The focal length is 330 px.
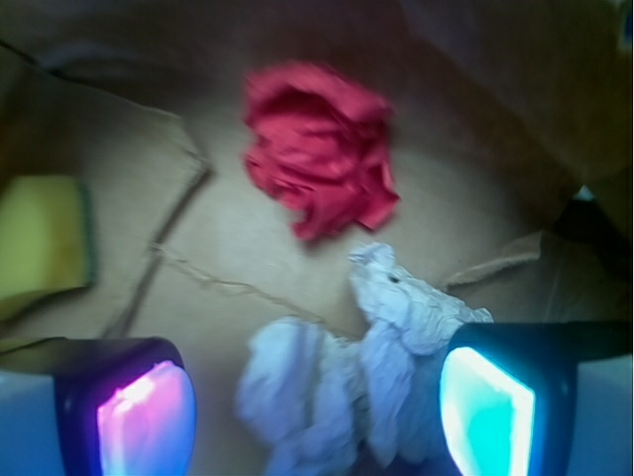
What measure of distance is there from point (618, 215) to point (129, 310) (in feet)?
0.53

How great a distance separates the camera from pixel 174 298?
0.13 meters

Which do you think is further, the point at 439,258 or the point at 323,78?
the point at 439,258

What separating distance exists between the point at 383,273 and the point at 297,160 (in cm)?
4.0

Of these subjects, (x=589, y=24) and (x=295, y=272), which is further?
(x=295, y=272)

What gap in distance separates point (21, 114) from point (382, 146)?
0.17m

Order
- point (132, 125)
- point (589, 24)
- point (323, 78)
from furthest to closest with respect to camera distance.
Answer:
point (132, 125) → point (323, 78) → point (589, 24)

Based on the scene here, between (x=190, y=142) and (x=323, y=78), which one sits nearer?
(x=323, y=78)

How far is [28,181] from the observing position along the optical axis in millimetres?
115

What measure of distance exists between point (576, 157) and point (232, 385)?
0.428 feet

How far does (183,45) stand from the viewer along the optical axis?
5.03 inches

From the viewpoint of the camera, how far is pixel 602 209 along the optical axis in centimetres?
7.3

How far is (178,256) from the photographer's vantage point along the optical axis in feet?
0.43

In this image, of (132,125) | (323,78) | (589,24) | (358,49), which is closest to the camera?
(589,24)

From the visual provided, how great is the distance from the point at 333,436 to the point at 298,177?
72 millimetres

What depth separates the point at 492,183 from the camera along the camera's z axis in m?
0.13

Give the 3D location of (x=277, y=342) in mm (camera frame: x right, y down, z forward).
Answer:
(-6, 25, 82)

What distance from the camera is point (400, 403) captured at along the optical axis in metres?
0.08

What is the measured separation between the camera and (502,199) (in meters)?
0.13

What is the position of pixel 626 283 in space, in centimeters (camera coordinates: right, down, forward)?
(10.8, 1.3, 9.7)

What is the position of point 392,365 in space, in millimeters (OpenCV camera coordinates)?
(23, 31, 82)

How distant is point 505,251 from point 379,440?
80 millimetres

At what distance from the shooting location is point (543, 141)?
81 mm
